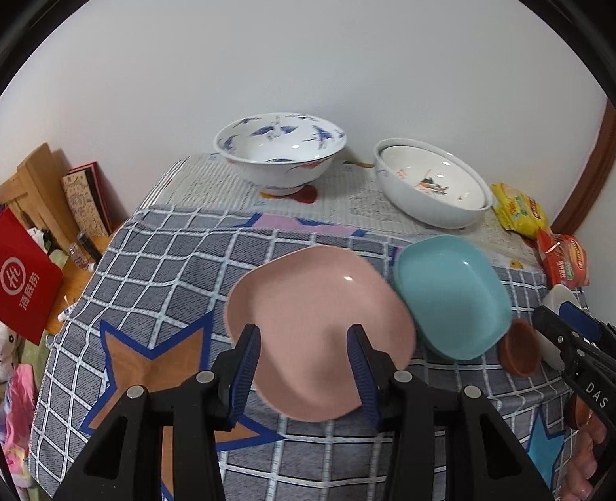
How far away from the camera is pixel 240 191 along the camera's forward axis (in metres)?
0.348

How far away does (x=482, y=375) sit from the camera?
7.23 inches

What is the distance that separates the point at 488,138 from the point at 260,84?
0.437m

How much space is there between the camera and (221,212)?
0.308m

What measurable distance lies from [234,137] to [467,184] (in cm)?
38.9

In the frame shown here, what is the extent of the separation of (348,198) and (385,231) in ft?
0.255

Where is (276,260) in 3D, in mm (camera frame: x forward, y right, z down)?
(223, -29, 9)

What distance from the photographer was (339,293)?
0.229 m

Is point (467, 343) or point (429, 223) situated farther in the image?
point (429, 223)

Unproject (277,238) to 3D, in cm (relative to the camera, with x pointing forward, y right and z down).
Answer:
(27.0, -3.4, -1.4)

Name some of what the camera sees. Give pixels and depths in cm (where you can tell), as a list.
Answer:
- red bag (22,275)
- blue-patterned bowl (279,152): 38.6 cm
- pink plate (319,310): 22.1 cm

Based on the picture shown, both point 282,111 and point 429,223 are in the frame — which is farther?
point 282,111

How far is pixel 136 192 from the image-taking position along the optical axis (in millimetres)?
502

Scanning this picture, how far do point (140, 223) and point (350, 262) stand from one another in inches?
11.30

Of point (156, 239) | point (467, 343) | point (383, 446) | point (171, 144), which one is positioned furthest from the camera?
point (171, 144)

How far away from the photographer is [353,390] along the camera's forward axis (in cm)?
17.3

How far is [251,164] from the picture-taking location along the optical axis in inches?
10.19

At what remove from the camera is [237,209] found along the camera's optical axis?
32.1 cm
